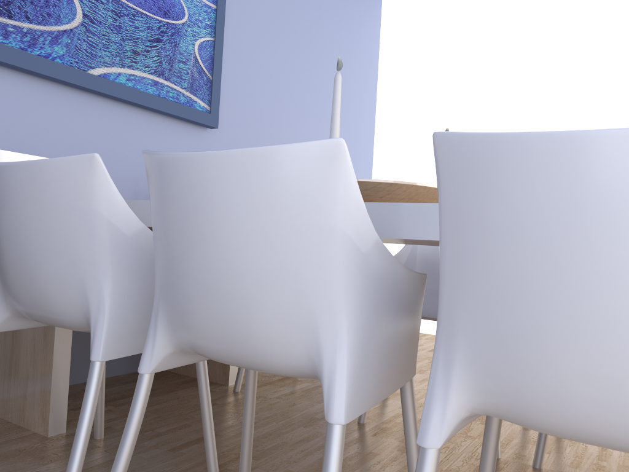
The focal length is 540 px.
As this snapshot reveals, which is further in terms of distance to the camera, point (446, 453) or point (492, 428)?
point (446, 453)

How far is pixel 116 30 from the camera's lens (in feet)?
7.39

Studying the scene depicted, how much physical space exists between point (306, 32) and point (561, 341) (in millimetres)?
3289

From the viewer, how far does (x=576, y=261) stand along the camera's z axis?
598 millimetres

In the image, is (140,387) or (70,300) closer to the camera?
(140,387)

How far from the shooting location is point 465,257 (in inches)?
27.6

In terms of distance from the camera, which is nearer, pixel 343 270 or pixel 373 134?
pixel 343 270

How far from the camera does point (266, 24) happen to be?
126 inches

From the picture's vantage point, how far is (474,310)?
27.5 inches

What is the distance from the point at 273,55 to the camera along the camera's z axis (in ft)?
10.7

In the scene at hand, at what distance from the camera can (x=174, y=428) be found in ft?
5.89

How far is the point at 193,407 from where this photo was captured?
202cm

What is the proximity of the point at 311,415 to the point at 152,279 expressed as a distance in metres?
1.02

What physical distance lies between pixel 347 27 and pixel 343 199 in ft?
11.6

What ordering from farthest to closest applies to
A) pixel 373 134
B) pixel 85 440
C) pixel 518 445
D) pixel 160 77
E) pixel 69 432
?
1. pixel 373 134
2. pixel 160 77
3. pixel 518 445
4. pixel 69 432
5. pixel 85 440

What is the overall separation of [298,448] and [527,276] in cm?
124

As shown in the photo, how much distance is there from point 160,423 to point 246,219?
126 centimetres

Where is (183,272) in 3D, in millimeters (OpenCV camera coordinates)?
(-227, 63, 943)

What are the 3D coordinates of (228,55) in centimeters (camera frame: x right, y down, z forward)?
(-46, -97, 294)

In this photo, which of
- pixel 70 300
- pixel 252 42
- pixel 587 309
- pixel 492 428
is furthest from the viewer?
pixel 252 42

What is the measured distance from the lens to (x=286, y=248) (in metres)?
0.84

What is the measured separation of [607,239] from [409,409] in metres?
0.63

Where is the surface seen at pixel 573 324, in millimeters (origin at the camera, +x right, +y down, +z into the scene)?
(291, 99, 611)
